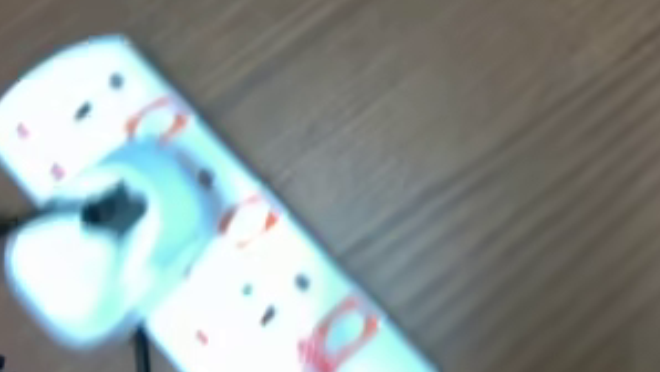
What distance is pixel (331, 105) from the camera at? 30.2 centimetres, roughly.
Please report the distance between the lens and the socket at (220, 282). Close to 27.1 centimetres.
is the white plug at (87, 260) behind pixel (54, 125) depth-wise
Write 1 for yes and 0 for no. 0
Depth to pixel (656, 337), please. The depth is 26.9 centimetres.
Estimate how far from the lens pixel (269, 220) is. Somewhere near 27.5 centimetres.
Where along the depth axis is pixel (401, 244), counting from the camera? Depth: 28.9 centimetres.
